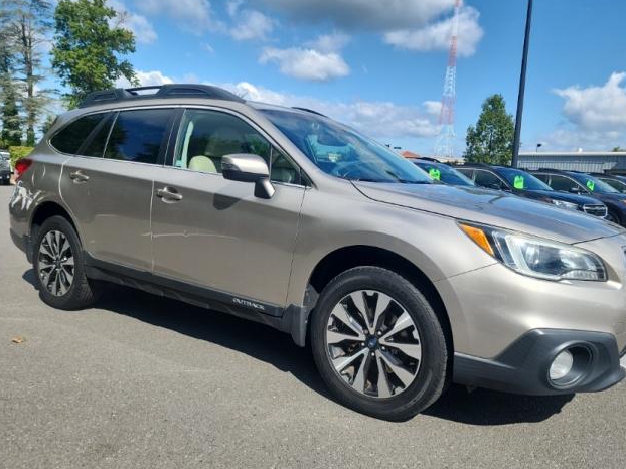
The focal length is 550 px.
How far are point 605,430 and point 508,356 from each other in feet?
2.90

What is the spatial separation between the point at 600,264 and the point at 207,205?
7.63ft

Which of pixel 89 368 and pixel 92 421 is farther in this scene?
pixel 89 368

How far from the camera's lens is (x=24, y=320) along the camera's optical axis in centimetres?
446

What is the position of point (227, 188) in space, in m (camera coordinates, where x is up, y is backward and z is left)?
(0.29, -3.51, 0.54)

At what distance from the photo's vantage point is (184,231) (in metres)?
3.70

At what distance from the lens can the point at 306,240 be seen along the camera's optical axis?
315cm

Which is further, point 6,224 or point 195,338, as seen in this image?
point 6,224

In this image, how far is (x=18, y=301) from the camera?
16.5 ft

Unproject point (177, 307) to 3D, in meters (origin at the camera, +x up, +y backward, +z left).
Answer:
(-0.68, -5.10, 1.26)

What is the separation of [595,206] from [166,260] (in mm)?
10540

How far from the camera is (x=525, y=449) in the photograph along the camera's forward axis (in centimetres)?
272

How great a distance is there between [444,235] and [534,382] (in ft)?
2.73

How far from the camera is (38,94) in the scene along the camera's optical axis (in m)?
47.2

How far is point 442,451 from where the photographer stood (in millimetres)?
2664

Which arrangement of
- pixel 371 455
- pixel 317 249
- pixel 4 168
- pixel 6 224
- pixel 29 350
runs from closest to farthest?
pixel 371 455 → pixel 317 249 → pixel 29 350 → pixel 6 224 → pixel 4 168

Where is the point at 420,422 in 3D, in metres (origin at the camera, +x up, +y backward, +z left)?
(-1.03, -2.96, -0.59)

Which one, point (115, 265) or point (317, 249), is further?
point (115, 265)

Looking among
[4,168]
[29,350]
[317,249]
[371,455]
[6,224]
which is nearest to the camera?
[371,455]

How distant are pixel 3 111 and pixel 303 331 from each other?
51.1 meters

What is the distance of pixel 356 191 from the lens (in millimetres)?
3124

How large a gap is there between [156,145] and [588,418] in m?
3.37

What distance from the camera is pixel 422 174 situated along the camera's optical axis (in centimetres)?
417
